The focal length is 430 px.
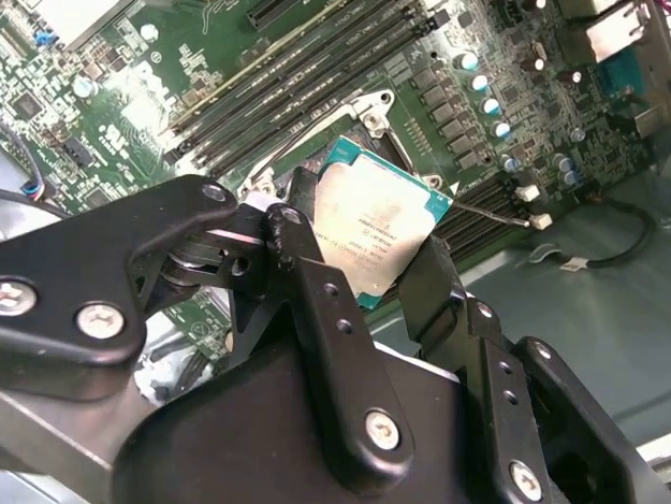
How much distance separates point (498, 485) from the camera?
6.5cm

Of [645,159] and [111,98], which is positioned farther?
[645,159]

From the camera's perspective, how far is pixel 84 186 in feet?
0.802

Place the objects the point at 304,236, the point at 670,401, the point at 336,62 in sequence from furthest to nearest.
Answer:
the point at 336,62 → the point at 670,401 → the point at 304,236

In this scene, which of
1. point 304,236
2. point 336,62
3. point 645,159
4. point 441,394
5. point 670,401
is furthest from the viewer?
point 645,159

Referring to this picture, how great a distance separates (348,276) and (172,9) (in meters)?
0.165

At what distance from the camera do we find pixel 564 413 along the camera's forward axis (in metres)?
0.098

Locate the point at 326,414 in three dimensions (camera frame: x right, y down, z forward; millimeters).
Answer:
(-1, 24, 64)

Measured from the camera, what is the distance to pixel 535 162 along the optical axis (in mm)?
246

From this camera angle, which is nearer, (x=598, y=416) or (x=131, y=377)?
(x=131, y=377)

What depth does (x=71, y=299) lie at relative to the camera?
0.200ft

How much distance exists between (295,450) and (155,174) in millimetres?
220

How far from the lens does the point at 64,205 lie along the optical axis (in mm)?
249

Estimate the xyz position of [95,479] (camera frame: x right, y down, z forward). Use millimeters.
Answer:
(-31, 29, 55)

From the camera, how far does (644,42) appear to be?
200 millimetres

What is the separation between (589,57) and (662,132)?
67 millimetres

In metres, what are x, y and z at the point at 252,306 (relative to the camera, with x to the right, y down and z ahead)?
(-0.021, 0.014, 0.109)

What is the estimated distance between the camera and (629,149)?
0.246 meters

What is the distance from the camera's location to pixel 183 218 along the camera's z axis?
3.54 inches

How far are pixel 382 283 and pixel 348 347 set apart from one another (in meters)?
0.083

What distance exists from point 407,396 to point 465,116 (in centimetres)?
19.2

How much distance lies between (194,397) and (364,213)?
9.3 cm

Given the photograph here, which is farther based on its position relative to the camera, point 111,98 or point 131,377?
point 111,98
